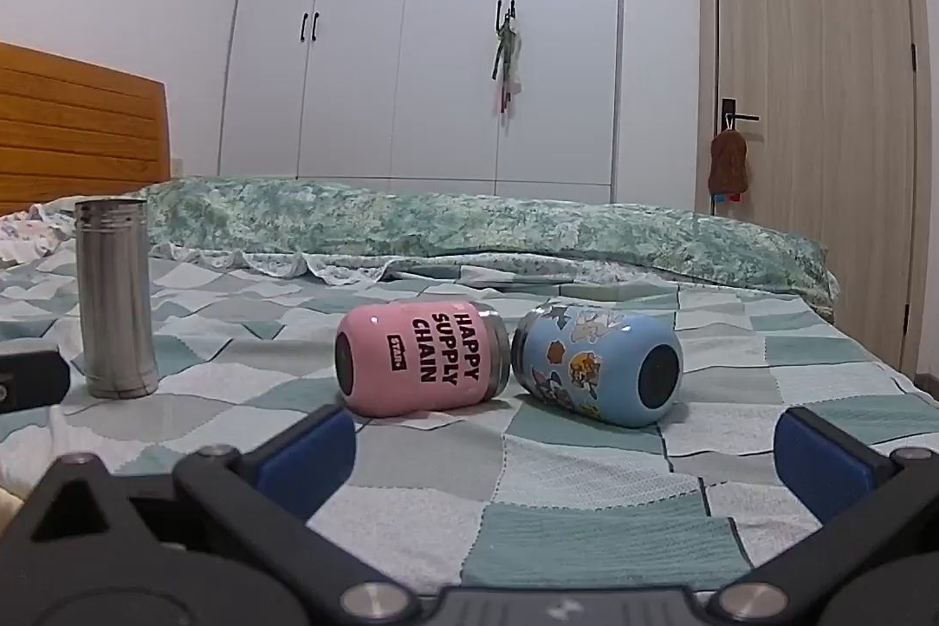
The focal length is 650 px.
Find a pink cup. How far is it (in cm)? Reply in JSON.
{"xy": [404, 359], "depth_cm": 41.8}
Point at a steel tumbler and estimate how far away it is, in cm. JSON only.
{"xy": [111, 230], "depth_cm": 37.9}
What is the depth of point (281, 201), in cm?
138.9
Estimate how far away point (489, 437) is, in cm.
36.6
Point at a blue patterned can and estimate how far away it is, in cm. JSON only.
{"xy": [611, 367], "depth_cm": 42.1}
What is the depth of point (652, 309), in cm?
90.6
